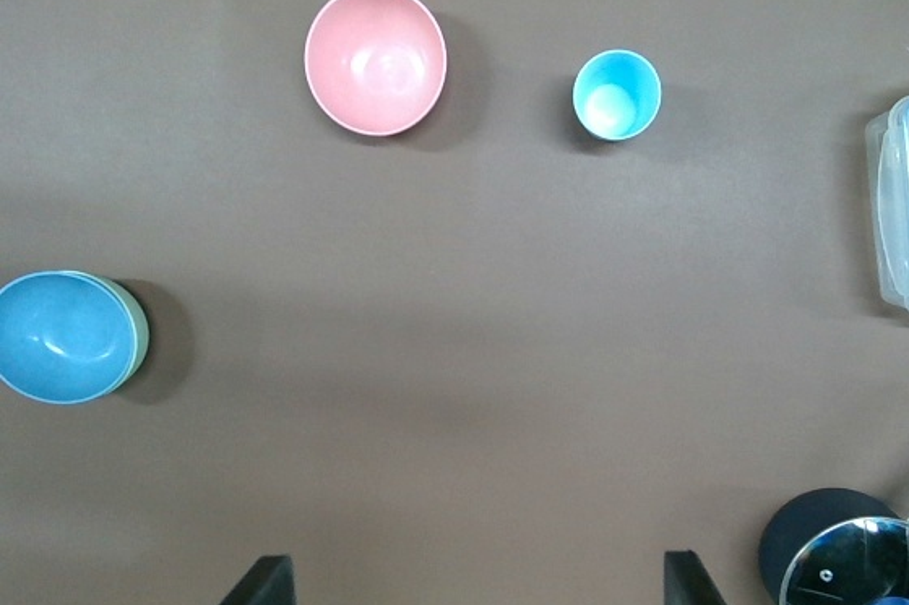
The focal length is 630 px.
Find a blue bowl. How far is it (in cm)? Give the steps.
Location: (73, 328)
Edges: (74, 273), (74, 403)
Size in pixels = 403 − 273 = 130 px
Physical size ≈ 13.4 cm
Distance from the camera = focal length × physical size ÷ size in pixels = 630 × 13.4 ÷ 130 = 64.9 cm
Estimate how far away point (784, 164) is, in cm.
62.8
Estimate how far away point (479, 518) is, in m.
0.706
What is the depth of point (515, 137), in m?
0.639
